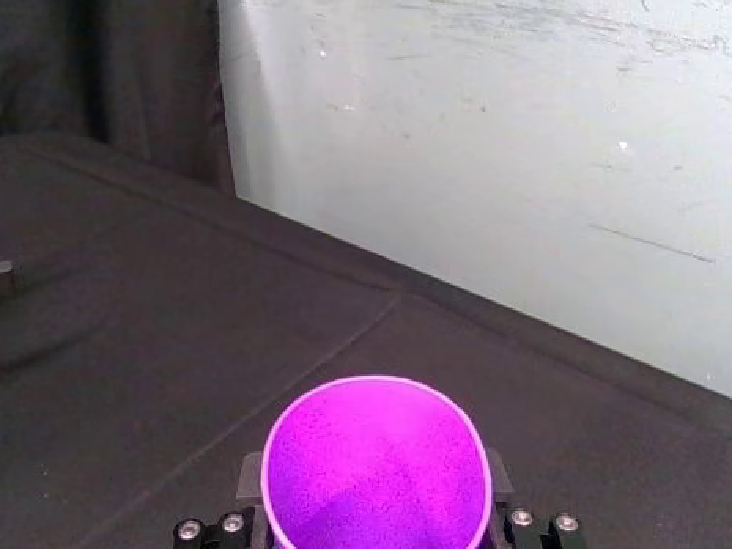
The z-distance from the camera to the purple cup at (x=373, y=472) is 18.8 centimetres.
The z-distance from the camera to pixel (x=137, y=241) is 53.1 centimetres.
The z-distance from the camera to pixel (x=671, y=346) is 66.3 centimetres.
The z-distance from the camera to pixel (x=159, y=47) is 79.5 centimetres.
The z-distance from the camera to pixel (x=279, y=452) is 16.8 centimetres.
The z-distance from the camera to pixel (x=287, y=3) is 83.1 centimetres.
